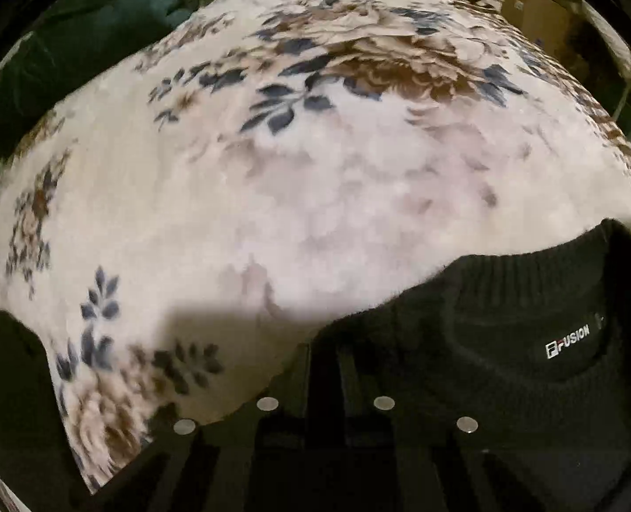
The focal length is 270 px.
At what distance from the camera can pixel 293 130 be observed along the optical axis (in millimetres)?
169

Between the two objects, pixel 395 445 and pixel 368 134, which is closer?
pixel 395 445

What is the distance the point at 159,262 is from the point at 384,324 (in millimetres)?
133

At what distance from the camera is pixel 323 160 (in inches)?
6.15

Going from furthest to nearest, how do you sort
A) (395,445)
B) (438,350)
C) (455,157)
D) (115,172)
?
(115,172) > (455,157) > (438,350) > (395,445)

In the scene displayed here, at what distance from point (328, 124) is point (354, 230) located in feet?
0.266

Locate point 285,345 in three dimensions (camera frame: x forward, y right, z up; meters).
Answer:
(0.121, -0.014, -0.041)

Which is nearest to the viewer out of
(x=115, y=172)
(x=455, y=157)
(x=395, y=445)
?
(x=395, y=445)

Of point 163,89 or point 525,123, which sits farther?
point 163,89

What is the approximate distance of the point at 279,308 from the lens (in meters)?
0.127

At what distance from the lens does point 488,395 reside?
0.101 m

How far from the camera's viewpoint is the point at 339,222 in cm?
14.0

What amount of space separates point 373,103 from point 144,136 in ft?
0.661

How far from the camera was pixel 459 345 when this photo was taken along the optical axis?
11.0 centimetres

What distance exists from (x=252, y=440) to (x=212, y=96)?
25.3 cm

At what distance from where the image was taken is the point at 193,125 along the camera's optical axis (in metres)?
0.191

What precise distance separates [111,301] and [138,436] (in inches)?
3.50

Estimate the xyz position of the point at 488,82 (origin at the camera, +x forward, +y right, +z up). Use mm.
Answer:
(174, 154, 163)

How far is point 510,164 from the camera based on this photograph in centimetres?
14.1

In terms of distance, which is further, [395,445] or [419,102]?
[419,102]

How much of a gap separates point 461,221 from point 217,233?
0.441 ft

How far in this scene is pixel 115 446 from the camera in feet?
0.351

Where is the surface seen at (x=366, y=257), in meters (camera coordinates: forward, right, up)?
(0.131, 0.025, -0.001)
